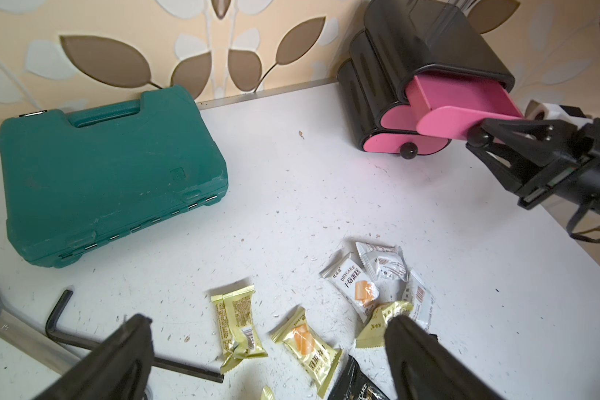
Query: how far is the yellow packet at (315,354) away from the gripper tips
I need it in centimeters. Answer in a sentence.
Result: I'd put it at 24.3 cm.
Query: how much do i slide the jaws over and up or down so they're lined up on the stowed black packet at (356,392)
I need it in centimeters. Tell me briefly.
Result: Just 10.0 cm right and 24.0 cm down.
Query: Report the depth value at the textured teal-green plastic tool case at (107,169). I need it in centimeters. Answer in a sentence.
Result: The camera is 30.5 cm from the textured teal-green plastic tool case.
Query: I need to center on the textured teal-green plastic tool case. Shift left or right? Tell me briefly.
Result: Left, judging by the image.
